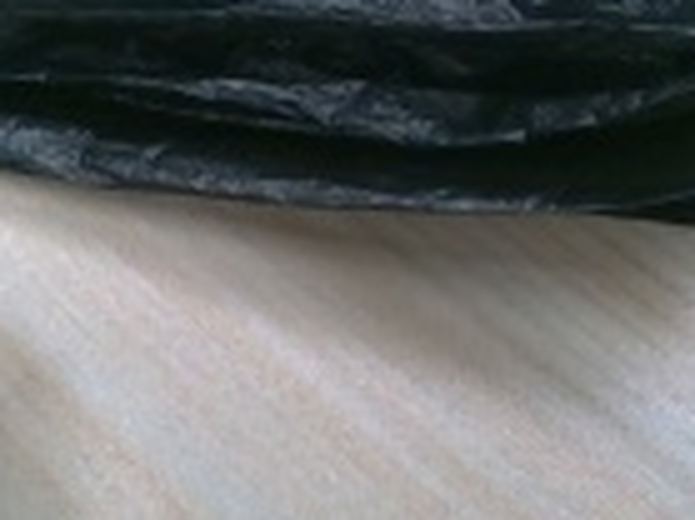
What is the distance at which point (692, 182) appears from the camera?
0.09 metres

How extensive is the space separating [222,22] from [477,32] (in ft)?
0.07

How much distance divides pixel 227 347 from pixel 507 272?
0.03 m

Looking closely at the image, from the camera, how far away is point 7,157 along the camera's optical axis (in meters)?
0.10

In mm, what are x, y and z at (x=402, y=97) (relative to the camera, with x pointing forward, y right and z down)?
(91, 5, -14)

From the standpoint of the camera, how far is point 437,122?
0.296ft

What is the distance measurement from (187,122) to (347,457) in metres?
0.04

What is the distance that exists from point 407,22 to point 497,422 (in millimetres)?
42

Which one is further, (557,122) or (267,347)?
(267,347)

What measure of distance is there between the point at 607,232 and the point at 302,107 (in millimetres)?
40

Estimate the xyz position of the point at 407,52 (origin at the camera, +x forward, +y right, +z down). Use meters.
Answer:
(0.089, 0.005, -0.017)

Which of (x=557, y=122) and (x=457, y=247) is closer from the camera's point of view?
(x=557, y=122)

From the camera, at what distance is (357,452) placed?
0.11 m

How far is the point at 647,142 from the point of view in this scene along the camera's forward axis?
3.48 inches

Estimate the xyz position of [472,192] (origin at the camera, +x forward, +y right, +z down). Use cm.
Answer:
(8.9, 1.0, -0.6)

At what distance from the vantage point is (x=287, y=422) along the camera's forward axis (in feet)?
0.36

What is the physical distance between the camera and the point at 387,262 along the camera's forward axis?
4.55 inches

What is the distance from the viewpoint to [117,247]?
0.11 meters

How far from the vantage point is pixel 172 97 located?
0.312ft
